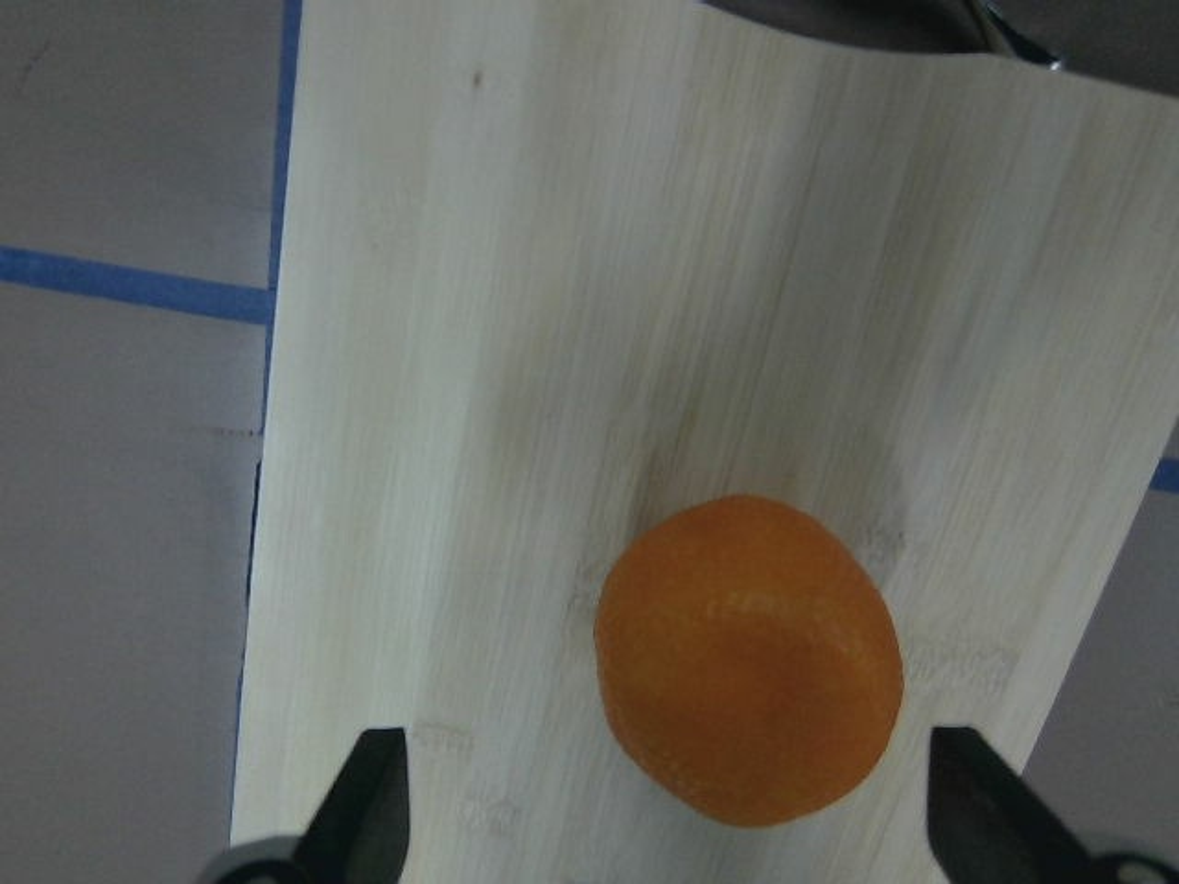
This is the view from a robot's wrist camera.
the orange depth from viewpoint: 178 mm
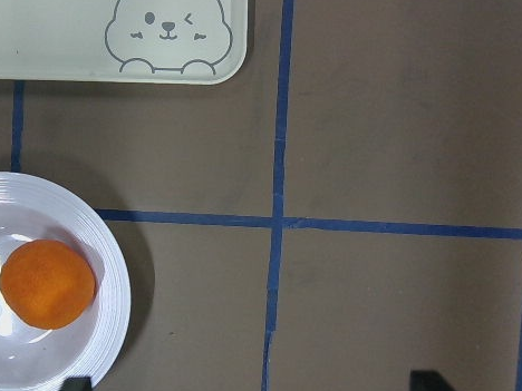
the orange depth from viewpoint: 424 mm
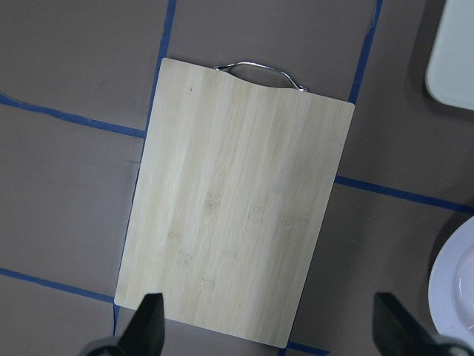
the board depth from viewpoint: 431 mm
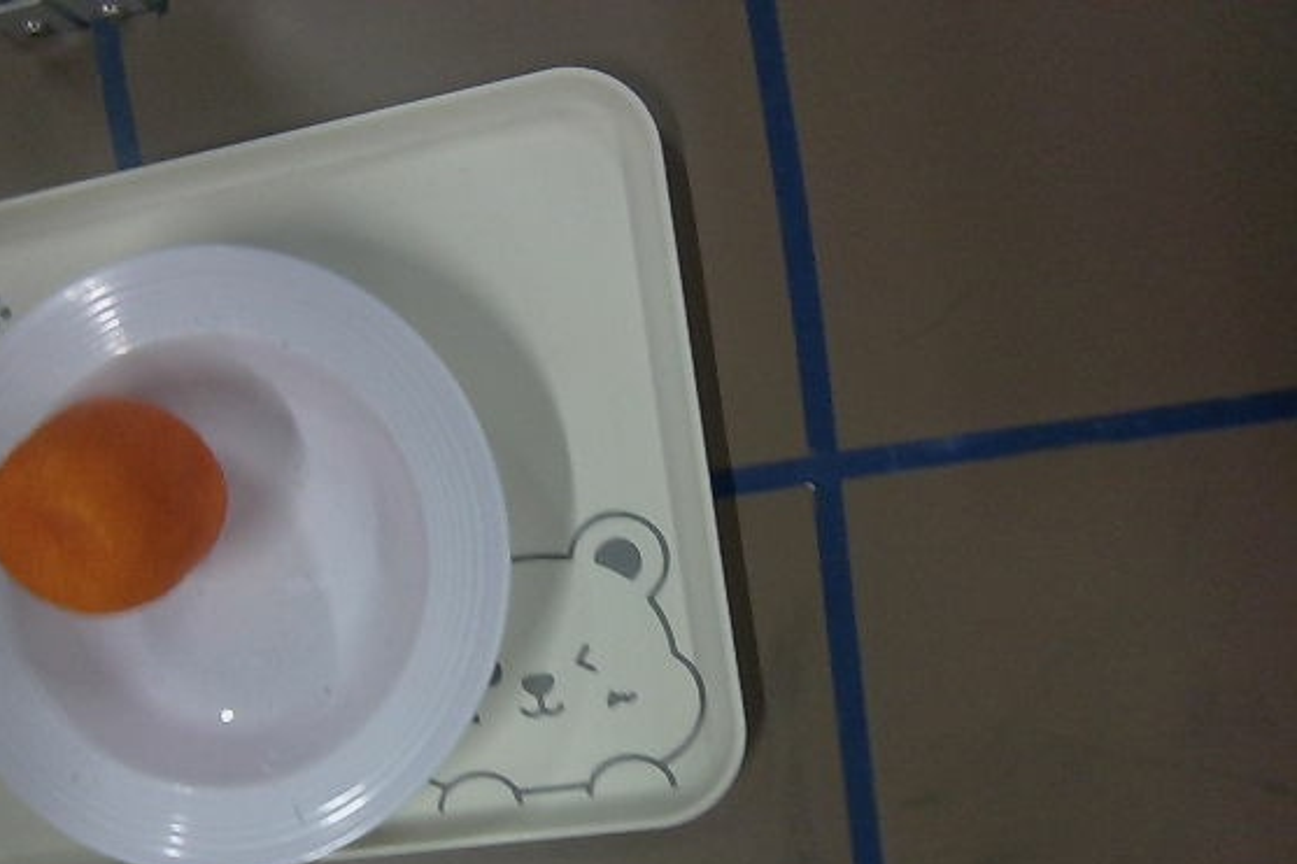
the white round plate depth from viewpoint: 410 mm
